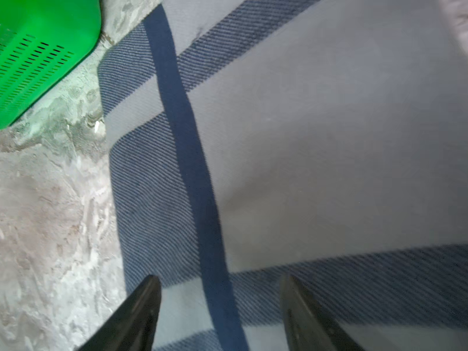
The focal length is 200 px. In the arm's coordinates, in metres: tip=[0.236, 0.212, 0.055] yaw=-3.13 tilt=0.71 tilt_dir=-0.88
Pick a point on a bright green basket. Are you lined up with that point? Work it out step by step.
Bright green basket: pixel (21, 41)
Where the gripper would land if it went straight down: (254, 258)
Error right in the picture ≈ -0.217 m
Error up in the picture ≈ 0.176 m
Picture right, in the arm's axes = (cos(yaw), sin(yaw)) = (cos(-3.13), sin(-3.13)) = (-1.000, -0.012)
Picture up, in the arm's axes = (-sin(yaw), cos(yaw)) = (0.012, -1.000)
Move = error right × picture right + error up × picture up = -0.217 × (-1.000, -0.012) + 0.176 × (0.012, -1.000) = (0.219, -0.173) m
New position = tip + move = (0.236, 0.212) + (0.219, -0.173) = (0.455, 0.039) m
Distance to move = √(0.219² + (-0.173)²) = 0.279 m
Lined up (within 0.02 m)? 0.279 ≥ 0.02, so no
